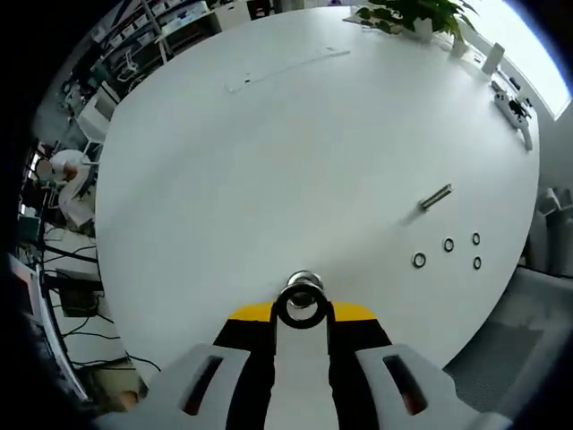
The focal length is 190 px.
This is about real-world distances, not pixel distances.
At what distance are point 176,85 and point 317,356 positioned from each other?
65.8 centimetres

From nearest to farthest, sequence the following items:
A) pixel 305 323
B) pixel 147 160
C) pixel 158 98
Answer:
1. pixel 305 323
2. pixel 147 160
3. pixel 158 98

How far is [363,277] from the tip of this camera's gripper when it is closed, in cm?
10.2

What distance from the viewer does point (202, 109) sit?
0.29 m

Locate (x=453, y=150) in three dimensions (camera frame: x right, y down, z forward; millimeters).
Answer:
(260, -119, 224)

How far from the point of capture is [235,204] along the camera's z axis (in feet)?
0.75

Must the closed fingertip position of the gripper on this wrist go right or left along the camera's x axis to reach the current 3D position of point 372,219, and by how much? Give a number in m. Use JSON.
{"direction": "right", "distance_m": 0.087}

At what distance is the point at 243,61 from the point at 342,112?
309 millimetres

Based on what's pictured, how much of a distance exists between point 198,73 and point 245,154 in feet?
1.22

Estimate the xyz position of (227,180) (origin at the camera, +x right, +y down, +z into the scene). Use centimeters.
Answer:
(-9.6, -5.3, 23.8)

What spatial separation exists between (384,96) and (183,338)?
0.50 m

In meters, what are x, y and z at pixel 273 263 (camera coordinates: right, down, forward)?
(-0.029, 0.049, 0.206)

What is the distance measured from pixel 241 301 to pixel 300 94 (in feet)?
1.06

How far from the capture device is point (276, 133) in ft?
0.82

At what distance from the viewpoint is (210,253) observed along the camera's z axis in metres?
0.22

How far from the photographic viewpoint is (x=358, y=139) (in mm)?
238

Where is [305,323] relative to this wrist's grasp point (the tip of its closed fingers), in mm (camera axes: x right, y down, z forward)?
(7, 18, -11)

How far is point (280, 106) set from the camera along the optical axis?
0.870ft

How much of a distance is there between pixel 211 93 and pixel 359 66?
0.32 meters

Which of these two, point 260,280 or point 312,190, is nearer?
point 260,280

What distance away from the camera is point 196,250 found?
8.59 inches

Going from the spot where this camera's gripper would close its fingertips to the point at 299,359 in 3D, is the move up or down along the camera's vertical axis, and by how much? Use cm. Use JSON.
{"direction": "down", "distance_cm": 11.0}

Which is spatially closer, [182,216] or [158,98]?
[182,216]

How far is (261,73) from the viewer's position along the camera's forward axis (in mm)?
299

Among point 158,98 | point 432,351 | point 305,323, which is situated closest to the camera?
point 305,323

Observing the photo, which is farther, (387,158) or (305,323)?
(387,158)

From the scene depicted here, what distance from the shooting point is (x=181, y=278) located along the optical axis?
0.21 m
